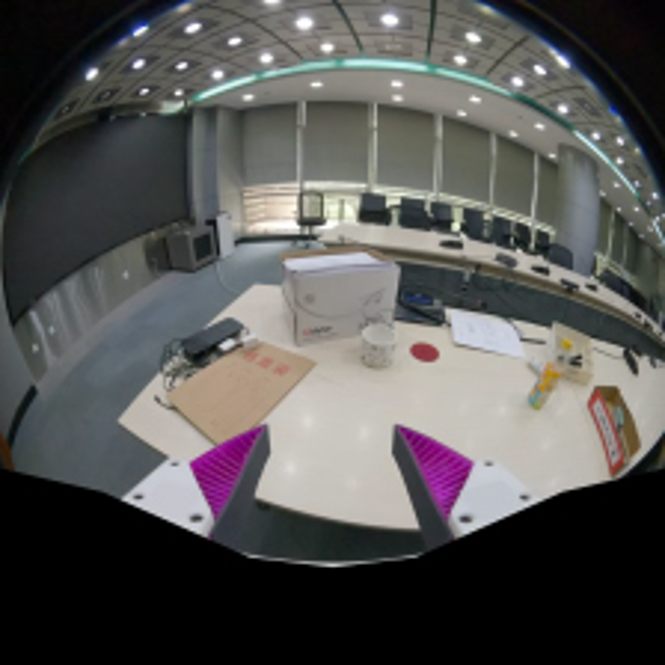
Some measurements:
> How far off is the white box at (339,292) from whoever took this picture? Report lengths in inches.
27.2
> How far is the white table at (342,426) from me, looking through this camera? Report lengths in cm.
51.9
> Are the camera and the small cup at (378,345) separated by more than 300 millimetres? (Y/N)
Y
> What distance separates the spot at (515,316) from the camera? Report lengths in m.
1.988
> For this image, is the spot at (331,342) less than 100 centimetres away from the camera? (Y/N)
Y
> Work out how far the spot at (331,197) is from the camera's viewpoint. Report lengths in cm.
474.1
